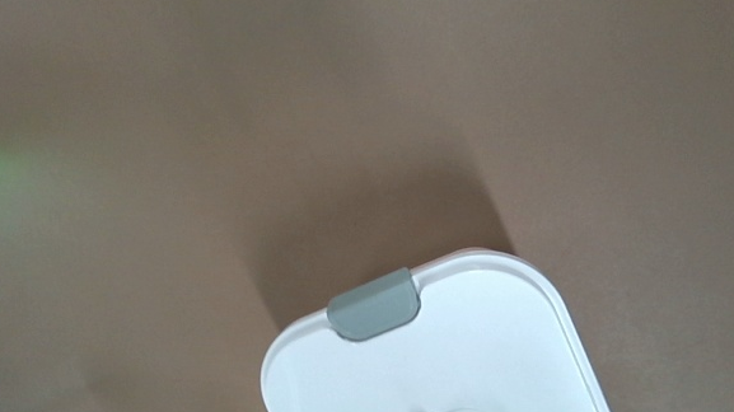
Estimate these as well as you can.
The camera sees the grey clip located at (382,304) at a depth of 33.3 centimetres.
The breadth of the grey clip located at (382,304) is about 3.5 centimetres.
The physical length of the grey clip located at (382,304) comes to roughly 6.3 centimetres.
